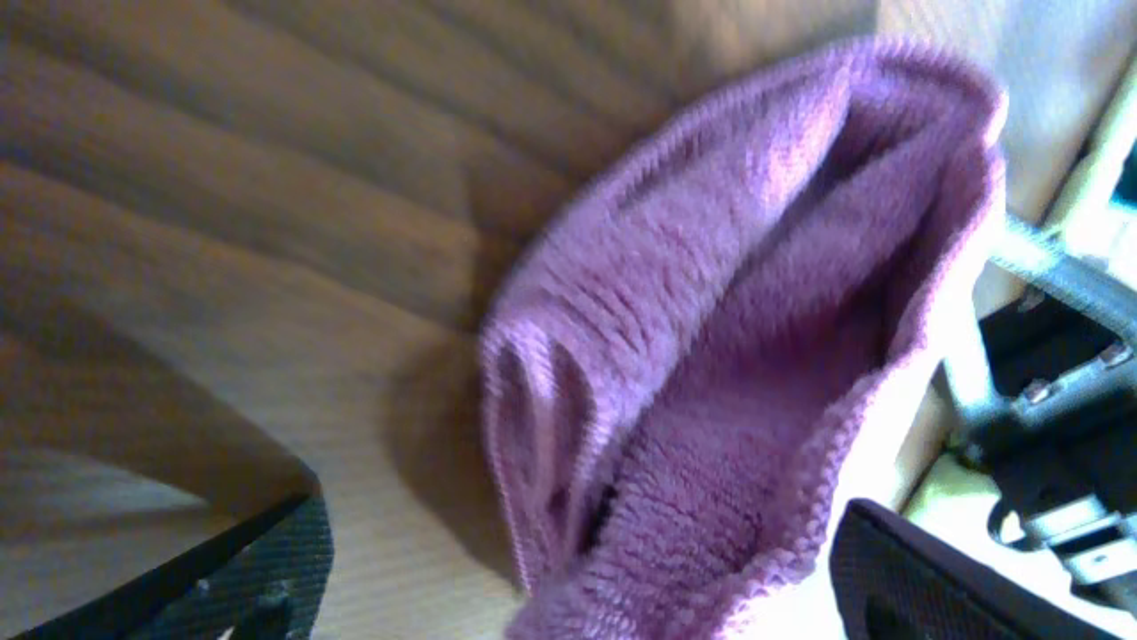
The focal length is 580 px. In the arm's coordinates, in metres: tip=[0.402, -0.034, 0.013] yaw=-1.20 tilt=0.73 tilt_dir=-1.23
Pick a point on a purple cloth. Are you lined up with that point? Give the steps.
Purple cloth: pixel (713, 338)
Where the gripper would land if lowered vertically: (504, 470)
Error right in the image ≈ 0.049 m
Error up in the image ≈ 0.014 m
Image right, in the arm's axes = (cos(yaw), sin(yaw)) = (cos(-1.20), sin(-1.20)) = (0.362, -0.932)
Image up, in the arm's axes = (-sin(yaw), cos(yaw)) = (0.932, 0.362)
Move = error right · image right + error up · image up = 0.049 · (0.362, -0.932) + 0.014 · (0.932, 0.362) = (0.031, -0.041) m
Target = tip + move = (0.402, -0.034) + (0.031, -0.041) = (0.433, -0.075) m
Distance to move = √(0.031² + (-0.041)²) = 0.051 m
Lined up (within 0.02 m)? 0.051 ≥ 0.02, so no
